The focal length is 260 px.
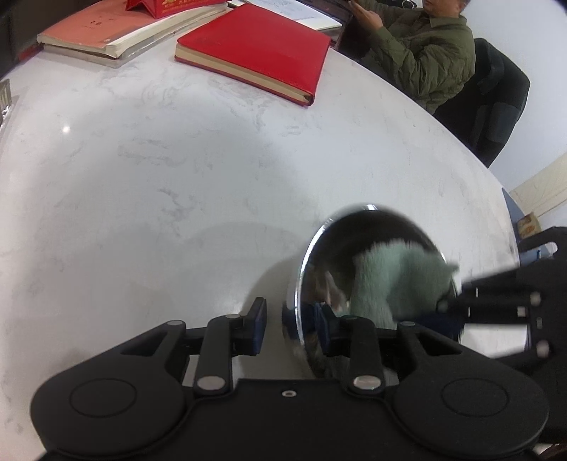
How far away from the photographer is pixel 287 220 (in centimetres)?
20.8

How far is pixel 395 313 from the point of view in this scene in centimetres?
15.1

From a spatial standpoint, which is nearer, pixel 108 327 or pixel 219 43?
pixel 108 327

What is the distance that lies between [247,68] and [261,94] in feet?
0.114

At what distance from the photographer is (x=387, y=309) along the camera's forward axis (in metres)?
0.149

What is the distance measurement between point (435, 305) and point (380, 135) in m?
0.253

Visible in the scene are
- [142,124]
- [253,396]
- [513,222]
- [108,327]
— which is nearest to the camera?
[253,396]

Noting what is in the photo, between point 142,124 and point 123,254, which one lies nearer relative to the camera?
point 123,254

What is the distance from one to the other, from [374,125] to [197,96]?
0.230 m

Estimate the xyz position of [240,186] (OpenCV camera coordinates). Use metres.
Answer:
(-0.038, -0.046, 0.204)

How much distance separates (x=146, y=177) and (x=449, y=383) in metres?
0.211

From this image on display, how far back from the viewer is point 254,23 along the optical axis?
295 millimetres

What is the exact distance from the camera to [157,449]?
0.037 metres

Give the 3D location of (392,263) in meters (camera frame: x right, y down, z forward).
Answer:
(0.060, 0.011, 0.146)

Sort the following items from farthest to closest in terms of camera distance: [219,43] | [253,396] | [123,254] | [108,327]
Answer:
[219,43], [123,254], [108,327], [253,396]

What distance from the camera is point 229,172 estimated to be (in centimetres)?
20.5

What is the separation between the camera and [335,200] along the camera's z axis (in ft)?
0.777

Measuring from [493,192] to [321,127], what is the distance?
1.521 ft

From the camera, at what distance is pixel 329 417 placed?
0.049 meters

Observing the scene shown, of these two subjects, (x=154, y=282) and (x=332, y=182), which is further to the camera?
(x=332, y=182)

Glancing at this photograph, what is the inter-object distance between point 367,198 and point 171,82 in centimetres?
23.9

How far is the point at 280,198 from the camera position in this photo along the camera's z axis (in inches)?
8.44

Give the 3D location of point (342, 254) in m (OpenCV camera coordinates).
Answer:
(0.032, 0.006, 0.160)
